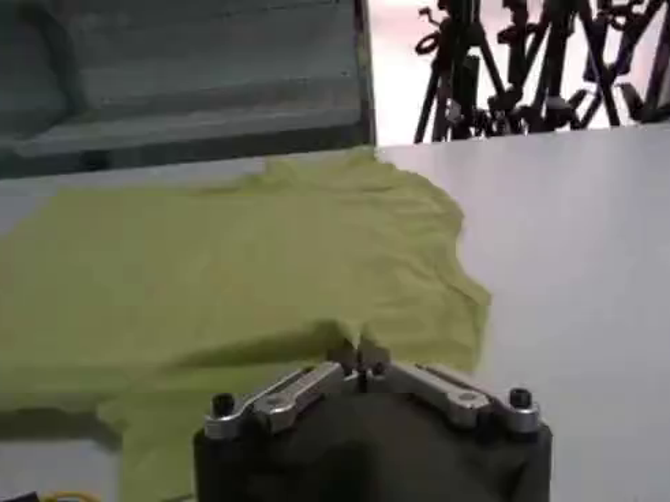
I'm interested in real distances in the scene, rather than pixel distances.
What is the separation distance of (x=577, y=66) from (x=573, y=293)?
114.3 cm

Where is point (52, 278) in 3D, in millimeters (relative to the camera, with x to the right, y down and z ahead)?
(-268, 27, 432)

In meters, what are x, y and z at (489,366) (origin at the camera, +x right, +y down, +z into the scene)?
(0.097, 0.072, 0.279)

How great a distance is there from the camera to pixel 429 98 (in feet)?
4.311

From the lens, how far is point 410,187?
51.2 cm

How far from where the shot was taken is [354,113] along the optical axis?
3.531 ft

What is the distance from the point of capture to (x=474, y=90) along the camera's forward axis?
1.056m

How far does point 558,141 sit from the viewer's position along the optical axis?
588mm

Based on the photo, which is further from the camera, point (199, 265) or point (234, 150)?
point (234, 150)

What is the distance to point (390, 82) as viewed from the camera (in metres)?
1.396

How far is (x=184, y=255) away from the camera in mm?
441

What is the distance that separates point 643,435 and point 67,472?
31.1 cm

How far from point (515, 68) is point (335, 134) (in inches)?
21.86

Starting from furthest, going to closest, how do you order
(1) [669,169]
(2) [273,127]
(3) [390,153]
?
(2) [273,127] > (3) [390,153] > (1) [669,169]

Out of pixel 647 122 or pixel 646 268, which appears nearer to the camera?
pixel 646 268

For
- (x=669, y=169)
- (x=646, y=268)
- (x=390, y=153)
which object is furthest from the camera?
(x=390, y=153)

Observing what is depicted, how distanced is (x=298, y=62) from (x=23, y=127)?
777 millimetres

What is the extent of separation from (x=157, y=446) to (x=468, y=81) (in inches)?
40.12

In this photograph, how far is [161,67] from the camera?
140.5 centimetres

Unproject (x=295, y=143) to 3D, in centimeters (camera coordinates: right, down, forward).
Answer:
(-12.6, -34.3, 146.4)

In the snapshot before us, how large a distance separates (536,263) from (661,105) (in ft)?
3.597

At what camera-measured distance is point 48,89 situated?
52.81 inches

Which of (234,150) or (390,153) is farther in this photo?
(234,150)
